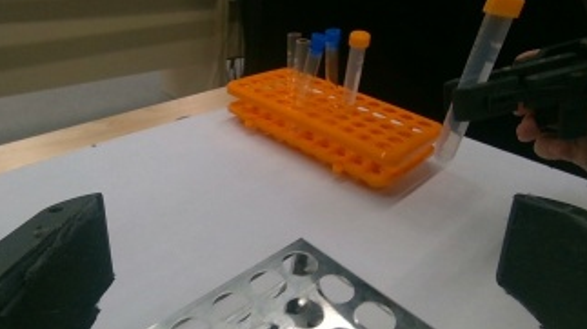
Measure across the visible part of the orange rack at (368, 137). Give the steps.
Physical size ≈ 24.8 cm
Opposite edges: (228, 86), (421, 161)
Apparent size = √((421 − 228)² + (161 − 86)²) = 207 px
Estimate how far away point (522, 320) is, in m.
0.28
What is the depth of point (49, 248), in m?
0.07
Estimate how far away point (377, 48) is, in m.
1.20
